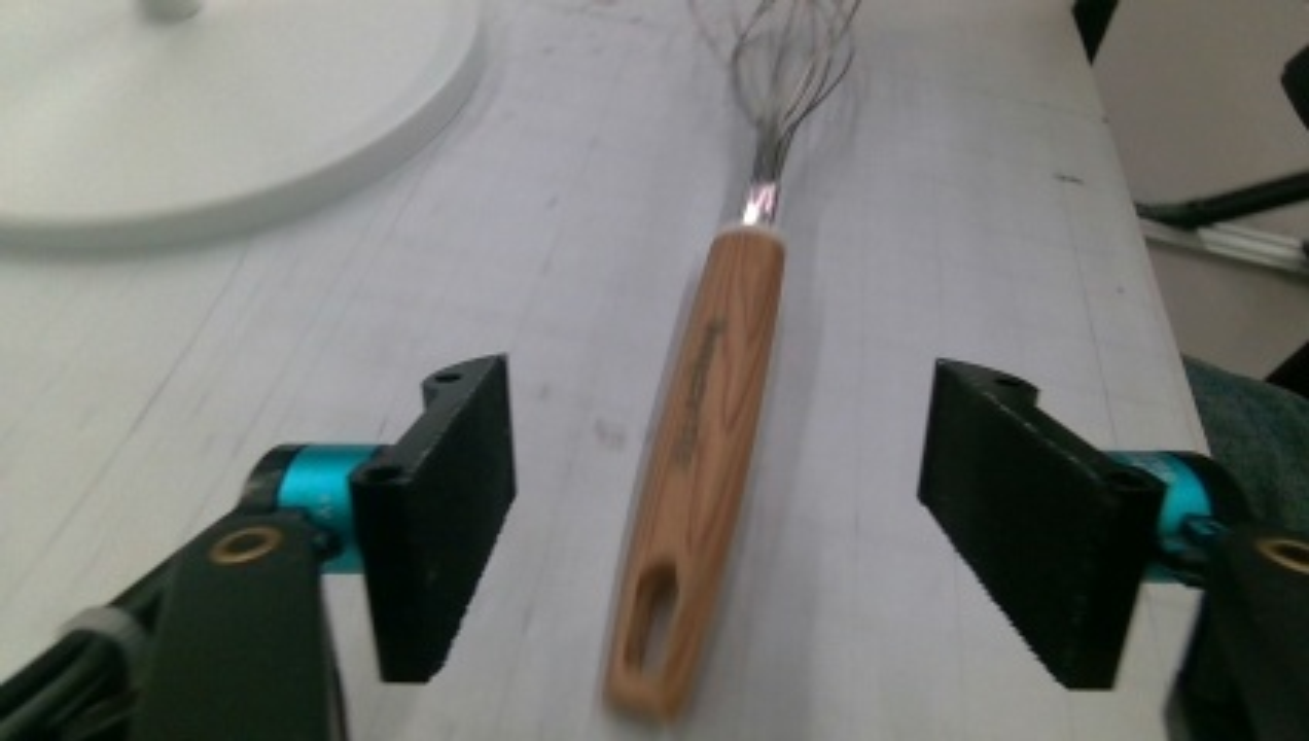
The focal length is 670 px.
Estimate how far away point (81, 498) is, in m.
0.150
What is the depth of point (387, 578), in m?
0.072
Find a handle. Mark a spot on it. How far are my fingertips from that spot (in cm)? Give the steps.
Where the fingertips would meet: pixel (711, 415), depth ≈ 11.4 cm
Handle: pixel (696, 467), depth ≈ 14.8 cm
Forward = object depth - fingertip depth = 14.8 - 11.4 = 3.4 cm
Right of the fingertips ≈ -0.1 cm
Down from the fingertips ≈ 1.4 cm
Total distance = sqrt(forward^2 + right^2 + down^2) = sqrt(3.4^2 + (-0.1)^2 + 1.4^2) = 3.7 cm
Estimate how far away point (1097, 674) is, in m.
0.074
